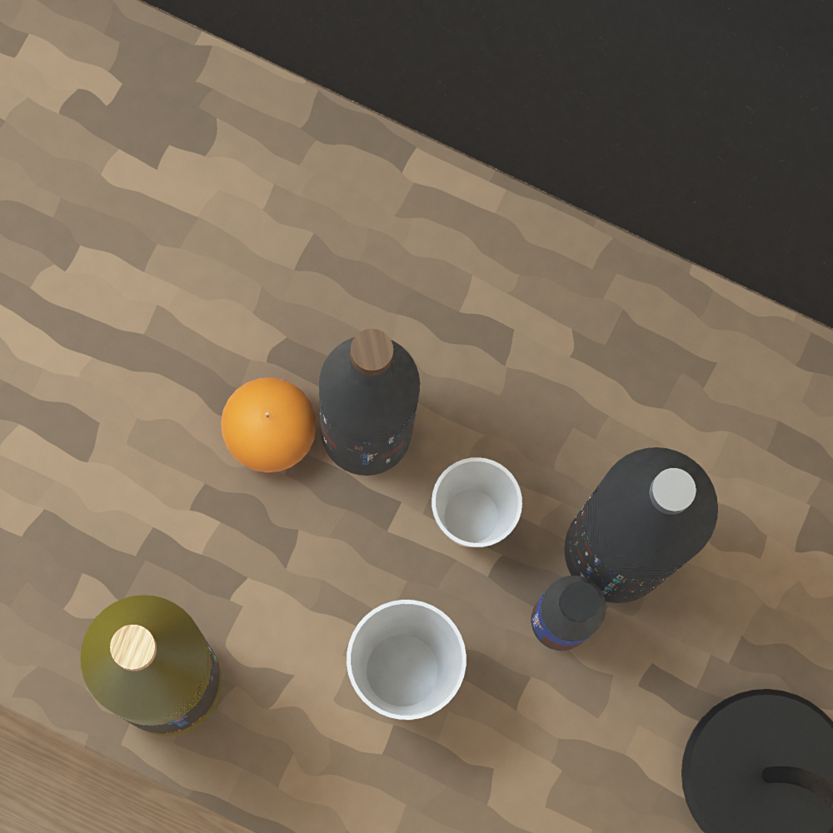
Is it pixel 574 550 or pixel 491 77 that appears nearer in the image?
pixel 574 550

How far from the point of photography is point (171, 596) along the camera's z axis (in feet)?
5.828

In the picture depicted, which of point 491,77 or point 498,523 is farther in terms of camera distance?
point 491,77

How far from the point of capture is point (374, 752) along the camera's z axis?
1758 mm

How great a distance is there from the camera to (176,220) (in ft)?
6.032

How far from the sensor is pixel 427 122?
8.088 feet

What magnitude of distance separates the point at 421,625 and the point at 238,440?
0.685 ft

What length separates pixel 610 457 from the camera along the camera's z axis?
1812mm

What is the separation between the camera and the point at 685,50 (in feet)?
6.417

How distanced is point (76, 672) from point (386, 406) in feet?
1.221

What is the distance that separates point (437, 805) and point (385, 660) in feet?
0.409

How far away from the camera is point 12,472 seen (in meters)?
1.792

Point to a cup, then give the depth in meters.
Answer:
(406, 659), 1.769 meters

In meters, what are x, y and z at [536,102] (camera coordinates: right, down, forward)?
(0.124, -0.326, 2.250)

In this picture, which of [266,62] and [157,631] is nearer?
[157,631]

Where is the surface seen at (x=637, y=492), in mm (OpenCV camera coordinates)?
(156, 54, 1526)

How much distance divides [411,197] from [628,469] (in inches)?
15.88

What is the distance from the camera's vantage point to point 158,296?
1.825m
